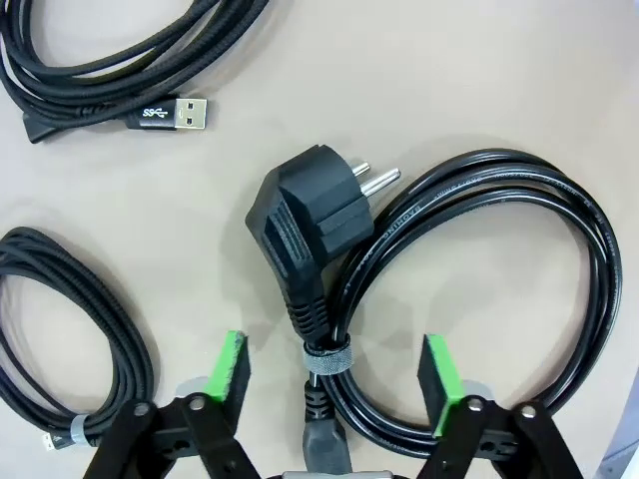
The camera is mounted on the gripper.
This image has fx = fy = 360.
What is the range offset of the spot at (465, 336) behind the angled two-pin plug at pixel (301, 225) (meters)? 0.042 metres
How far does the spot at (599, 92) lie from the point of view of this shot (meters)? 0.126 metres
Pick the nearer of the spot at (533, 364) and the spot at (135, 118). the spot at (135, 118)
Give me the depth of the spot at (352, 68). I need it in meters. 0.128 metres
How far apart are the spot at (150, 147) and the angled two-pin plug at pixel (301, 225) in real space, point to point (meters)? 0.077 metres
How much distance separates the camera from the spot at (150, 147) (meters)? 0.136 metres
